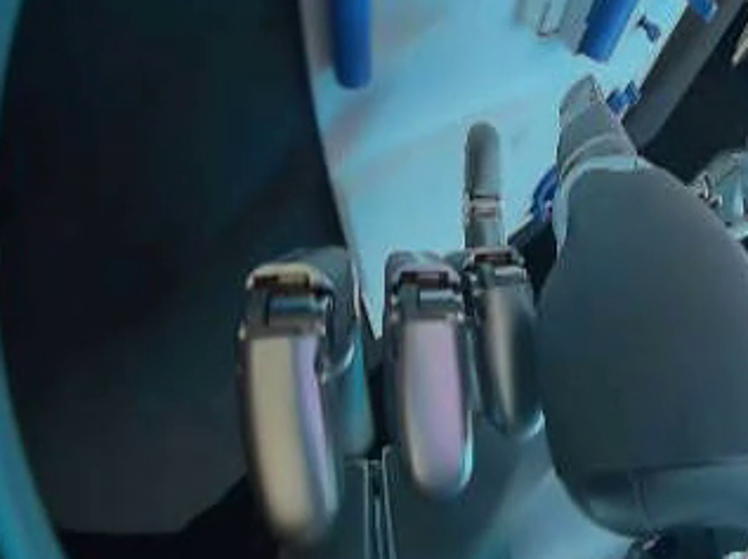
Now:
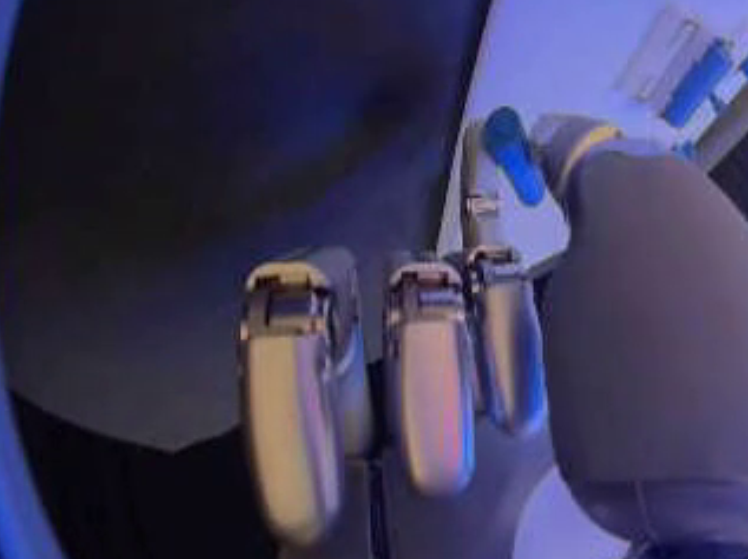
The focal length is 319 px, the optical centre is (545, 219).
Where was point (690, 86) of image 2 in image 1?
[606, 6]
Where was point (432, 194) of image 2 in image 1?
[321, 202]
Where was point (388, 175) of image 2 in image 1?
[258, 195]
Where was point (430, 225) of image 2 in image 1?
[333, 236]
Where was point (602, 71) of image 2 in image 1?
[490, 9]
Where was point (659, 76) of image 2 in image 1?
[564, 0]
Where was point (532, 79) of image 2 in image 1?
[392, 37]
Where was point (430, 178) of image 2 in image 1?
[310, 184]
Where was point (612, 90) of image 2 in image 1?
[511, 31]
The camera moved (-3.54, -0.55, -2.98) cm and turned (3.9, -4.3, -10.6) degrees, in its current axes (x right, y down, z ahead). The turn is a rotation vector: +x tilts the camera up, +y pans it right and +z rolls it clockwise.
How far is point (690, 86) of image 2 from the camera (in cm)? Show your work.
Match in image 1: (606, 6)
Lens distortion: too large to triangulate
Estimated depth ≈ 19.9 cm
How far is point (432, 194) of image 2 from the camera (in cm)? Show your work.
Match in image 1: (321, 202)
Lens distortion: too large to triangulate
Estimated depth ≈ 17.5 cm
